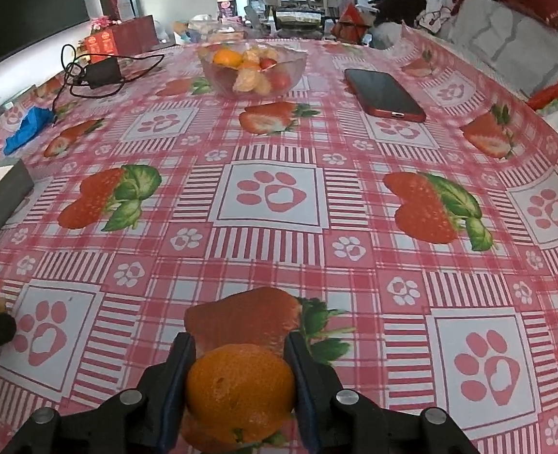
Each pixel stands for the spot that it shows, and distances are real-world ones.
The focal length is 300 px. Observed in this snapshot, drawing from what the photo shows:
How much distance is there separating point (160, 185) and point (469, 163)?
0.283 meters

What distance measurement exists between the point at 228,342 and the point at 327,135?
0.205 metres

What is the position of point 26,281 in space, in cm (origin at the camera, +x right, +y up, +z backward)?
(-17.2, -3.3, -14.8)

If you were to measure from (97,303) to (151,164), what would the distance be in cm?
13.5

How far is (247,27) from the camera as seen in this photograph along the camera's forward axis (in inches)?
35.78

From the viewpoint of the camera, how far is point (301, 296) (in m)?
0.148

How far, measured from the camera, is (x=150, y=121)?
299 mm

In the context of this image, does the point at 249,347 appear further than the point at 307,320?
No

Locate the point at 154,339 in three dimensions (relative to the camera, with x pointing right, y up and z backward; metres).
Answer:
(-0.060, -0.054, -0.128)

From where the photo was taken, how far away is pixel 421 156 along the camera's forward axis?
24.9 centimetres

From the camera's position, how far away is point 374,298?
14.8cm

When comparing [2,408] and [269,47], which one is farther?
[269,47]

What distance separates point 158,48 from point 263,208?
10.580 feet

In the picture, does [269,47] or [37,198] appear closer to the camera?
[37,198]

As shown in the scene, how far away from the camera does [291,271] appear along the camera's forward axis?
0.159 metres

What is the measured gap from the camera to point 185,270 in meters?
0.157

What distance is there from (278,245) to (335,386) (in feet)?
0.336

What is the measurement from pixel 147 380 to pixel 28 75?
2646mm

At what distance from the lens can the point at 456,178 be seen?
0.228m

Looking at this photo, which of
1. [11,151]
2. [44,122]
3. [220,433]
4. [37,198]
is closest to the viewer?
[220,433]

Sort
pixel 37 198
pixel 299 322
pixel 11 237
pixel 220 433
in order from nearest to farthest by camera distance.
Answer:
pixel 220 433 → pixel 299 322 → pixel 11 237 → pixel 37 198

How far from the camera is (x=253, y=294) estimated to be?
0.148 meters

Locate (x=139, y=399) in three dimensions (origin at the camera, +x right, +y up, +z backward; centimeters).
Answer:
(-3.5, -4.4, -6.0)
